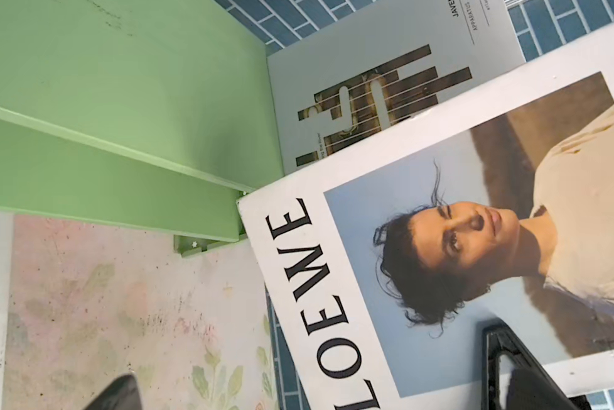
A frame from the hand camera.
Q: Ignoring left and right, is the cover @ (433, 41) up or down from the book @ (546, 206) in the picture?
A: up
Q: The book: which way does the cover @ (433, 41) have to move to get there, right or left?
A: right
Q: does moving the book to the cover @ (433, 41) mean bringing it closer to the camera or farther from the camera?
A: farther
